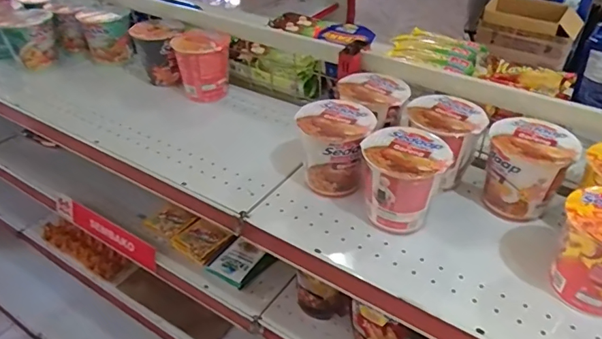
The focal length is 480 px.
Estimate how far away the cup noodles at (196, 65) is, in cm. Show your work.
Opposite edges: (200, 29), (200, 102)
Physical span ≈ 14.3 cm
Span in the image = 102 - 29 = 73 px
Distance from the camera = focal length · physical span / span in the image = 480 · 14.3 / 73 = 94.0 cm
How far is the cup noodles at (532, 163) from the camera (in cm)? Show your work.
Opposite edges: (526, 117), (526, 221)
Physical span ≈ 14.3 cm
Span in the image = 221 - 117 = 104 px
Distance from the camera = focal length · physical span / span in the image = 480 · 14.3 / 104 = 66.0 cm
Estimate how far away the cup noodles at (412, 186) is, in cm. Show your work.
Opposite edges: (406, 126), (406, 234)
Physical span ≈ 14.3 cm
Span in the image = 234 - 126 = 108 px
Distance from the camera = focal length · physical span / span in the image = 480 · 14.3 / 108 = 63.6 cm
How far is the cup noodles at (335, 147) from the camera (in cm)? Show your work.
Opposite edges: (335, 99), (335, 197)
Physical span ≈ 14.2 cm
Span in the image = 197 - 99 = 98 px
Distance from the camera = focal length · physical span / span in the image = 480 · 14.2 / 98 = 69.6 cm
